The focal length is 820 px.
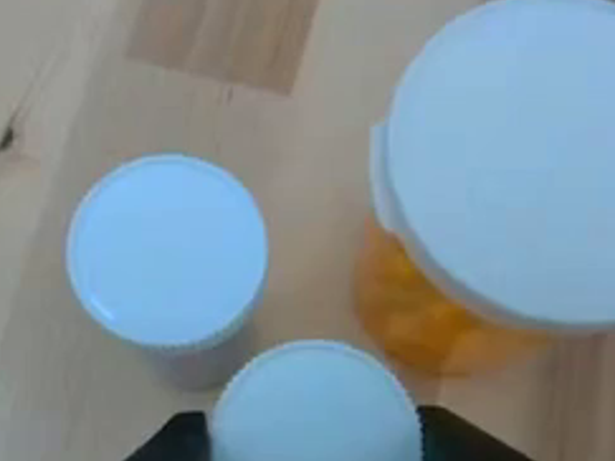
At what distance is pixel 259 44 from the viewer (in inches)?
7.22

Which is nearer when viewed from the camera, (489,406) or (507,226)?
(507,226)

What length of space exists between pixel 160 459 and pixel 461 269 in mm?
43

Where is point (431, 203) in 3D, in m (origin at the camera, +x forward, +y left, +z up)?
(0.104, -0.015, 0.003)

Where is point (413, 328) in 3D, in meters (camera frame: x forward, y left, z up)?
(0.145, -0.018, -0.017)

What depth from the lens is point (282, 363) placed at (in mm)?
102

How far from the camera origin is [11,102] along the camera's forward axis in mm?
175

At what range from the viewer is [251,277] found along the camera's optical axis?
0.342ft

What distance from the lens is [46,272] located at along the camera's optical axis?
164mm

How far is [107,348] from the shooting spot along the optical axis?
16.0cm

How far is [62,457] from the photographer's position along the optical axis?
0.153 metres

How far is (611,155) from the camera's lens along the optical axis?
0.107 metres

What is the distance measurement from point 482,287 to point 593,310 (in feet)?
0.044

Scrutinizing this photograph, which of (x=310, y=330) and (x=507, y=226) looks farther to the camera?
(x=310, y=330)

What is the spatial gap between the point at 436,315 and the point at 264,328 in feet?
0.146

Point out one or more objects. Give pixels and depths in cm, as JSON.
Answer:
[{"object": "wide white cap", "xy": [558, 158], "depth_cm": 10.7}]

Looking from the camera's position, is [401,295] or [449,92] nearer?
[449,92]
